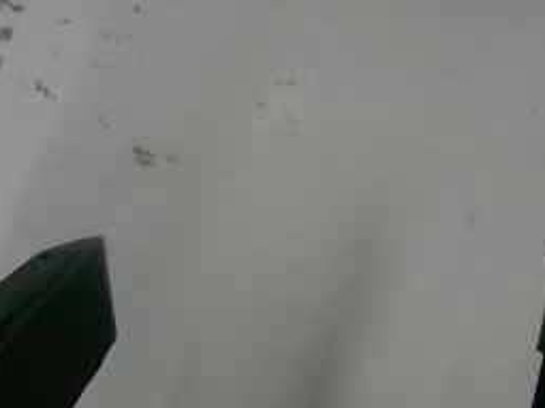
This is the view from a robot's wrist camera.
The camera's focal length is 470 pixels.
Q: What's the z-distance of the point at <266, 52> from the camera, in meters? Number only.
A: 0.179
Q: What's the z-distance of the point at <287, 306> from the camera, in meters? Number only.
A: 0.166
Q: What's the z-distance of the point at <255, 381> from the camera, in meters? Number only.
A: 0.162
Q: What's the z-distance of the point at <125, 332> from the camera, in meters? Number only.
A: 0.161
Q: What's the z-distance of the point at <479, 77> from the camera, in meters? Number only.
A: 0.184
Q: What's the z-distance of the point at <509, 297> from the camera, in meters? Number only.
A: 0.172
